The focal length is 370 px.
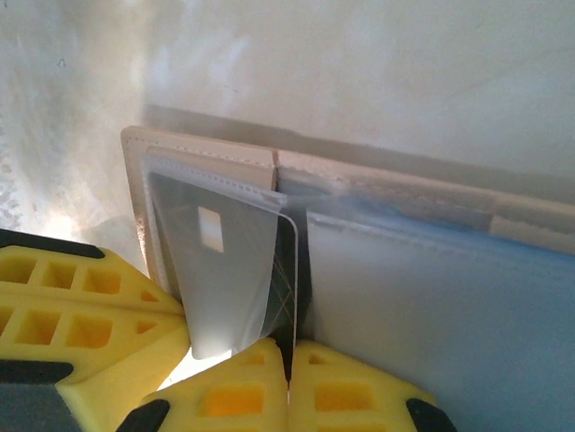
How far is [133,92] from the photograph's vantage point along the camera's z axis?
0.390 feet

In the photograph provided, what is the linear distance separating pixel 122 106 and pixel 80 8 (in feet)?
0.12

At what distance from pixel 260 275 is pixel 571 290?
0.07 meters

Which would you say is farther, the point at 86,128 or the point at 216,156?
the point at 86,128

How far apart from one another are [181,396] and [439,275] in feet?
0.17

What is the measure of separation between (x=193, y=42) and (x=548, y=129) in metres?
0.08

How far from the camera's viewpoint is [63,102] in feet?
0.51

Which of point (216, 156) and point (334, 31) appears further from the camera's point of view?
point (216, 156)

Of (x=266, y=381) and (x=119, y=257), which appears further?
(x=119, y=257)

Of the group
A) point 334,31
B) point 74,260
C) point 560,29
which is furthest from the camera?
point 74,260

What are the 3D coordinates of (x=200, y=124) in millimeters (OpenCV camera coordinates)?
(-24, -25, 101)

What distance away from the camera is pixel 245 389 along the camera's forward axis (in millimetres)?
70

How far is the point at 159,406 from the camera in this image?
0.199 feet

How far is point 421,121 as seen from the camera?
0.209 ft

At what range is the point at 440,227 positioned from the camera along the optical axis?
0.06 m

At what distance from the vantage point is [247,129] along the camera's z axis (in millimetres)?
90

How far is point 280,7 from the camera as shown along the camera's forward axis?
76 millimetres

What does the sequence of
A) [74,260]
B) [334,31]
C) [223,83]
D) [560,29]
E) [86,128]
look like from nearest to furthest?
[560,29] < [334,31] < [223,83] < [74,260] < [86,128]

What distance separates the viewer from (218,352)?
0.380ft

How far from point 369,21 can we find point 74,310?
0.330 feet

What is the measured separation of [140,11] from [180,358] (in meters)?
0.11

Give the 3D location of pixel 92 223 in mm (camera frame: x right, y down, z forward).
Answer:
(-89, 3, 165)

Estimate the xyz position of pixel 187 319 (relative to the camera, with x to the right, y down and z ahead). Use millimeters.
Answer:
(-32, 33, 115)
